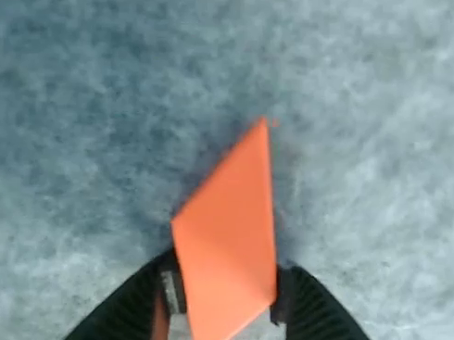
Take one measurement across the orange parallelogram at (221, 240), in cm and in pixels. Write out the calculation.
Physical span ≈ 2.3 cm
Edges: (173, 243), (274, 237)
Span in pixels = √((274 - 173)² + (243 - 237)²) = 101 px
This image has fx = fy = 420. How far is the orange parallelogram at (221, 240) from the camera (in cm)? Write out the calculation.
Depth = focal length · physical span / span in pixels = 420 · 2.3 / 101 = 9.6 cm
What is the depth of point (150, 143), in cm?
9.5
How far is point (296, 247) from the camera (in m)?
0.105
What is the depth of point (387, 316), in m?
0.113
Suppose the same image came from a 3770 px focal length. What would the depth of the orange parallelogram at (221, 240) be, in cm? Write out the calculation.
Depth = focal length · physical span / span in pixels = 3770 · 2.3 / 101 = 85.9 cm
